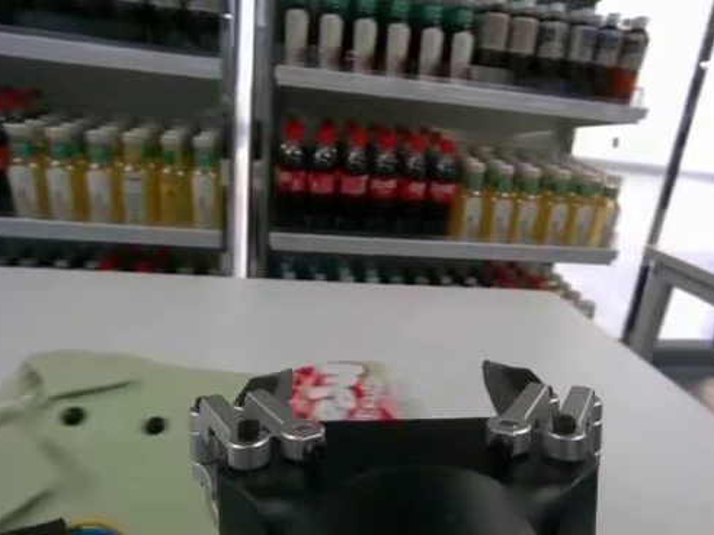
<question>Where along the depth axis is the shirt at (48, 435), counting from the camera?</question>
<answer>About 287 millimeters.</answer>
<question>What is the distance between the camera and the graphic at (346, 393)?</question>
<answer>About 363 millimeters.</answer>
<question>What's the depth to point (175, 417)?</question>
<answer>About 322 millimeters.</answer>
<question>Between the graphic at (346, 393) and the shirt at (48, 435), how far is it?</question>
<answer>About 189 millimeters.</answer>
